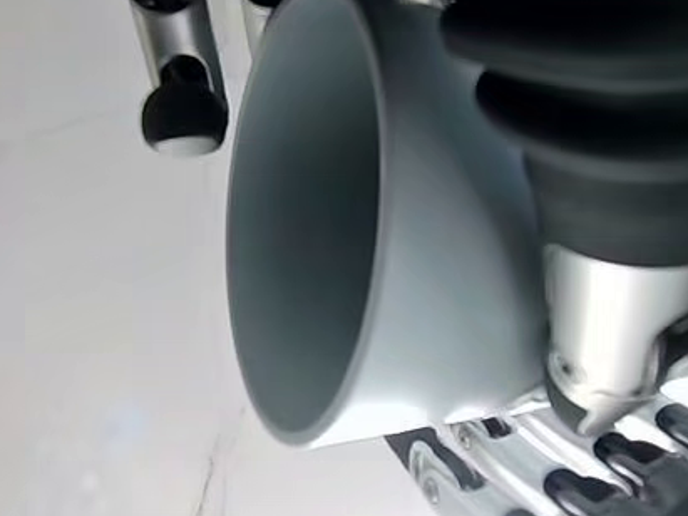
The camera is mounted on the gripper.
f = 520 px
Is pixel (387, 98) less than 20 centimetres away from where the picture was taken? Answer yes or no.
Yes.

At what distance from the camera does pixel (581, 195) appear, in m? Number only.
0.065

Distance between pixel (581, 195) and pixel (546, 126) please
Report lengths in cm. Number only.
1.0

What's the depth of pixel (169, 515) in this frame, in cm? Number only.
57.7

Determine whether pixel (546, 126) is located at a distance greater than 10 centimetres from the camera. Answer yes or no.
No.

